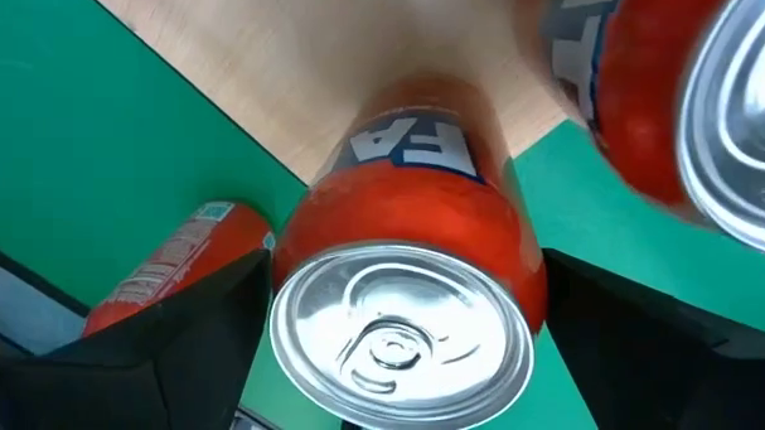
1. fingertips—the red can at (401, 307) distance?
2.3 centimetres
